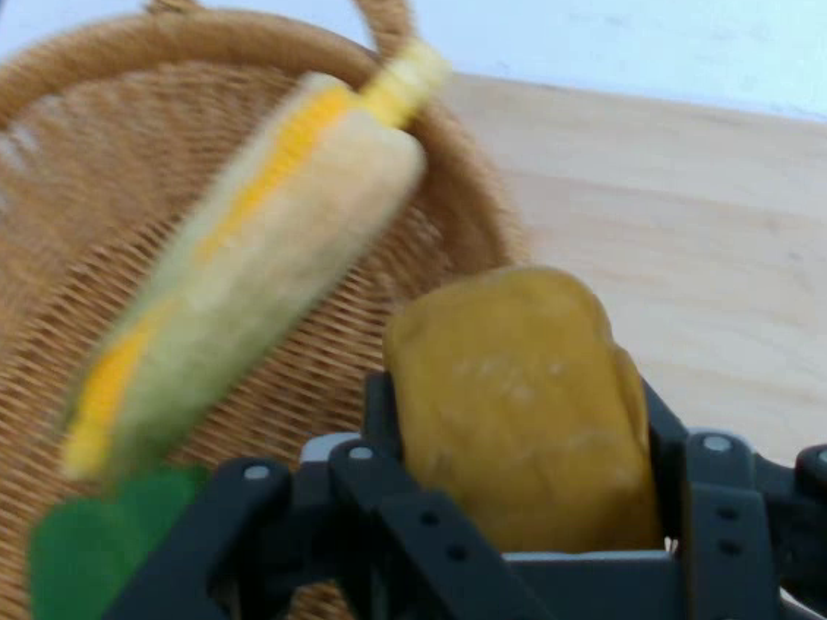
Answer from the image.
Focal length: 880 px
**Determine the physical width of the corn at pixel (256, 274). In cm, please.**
approximately 5.2 cm

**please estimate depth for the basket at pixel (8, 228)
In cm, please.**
approximately 37.3 cm

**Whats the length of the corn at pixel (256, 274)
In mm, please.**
approximately 204 mm

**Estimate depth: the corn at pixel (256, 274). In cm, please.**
approximately 29.8 cm

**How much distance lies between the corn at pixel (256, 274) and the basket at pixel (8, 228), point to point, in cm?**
approximately 13.7 cm

